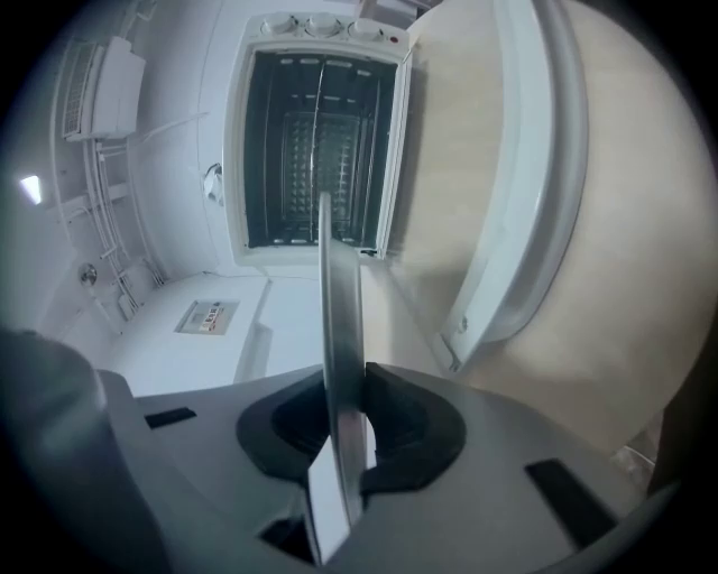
From the viewpoint of this photo, pixel (214, 250) is 1.63m away.
From the lens, pixel (217, 335) is about 1.15m away.
Pixel (237, 340) has a depth from the camera of 1.15m.
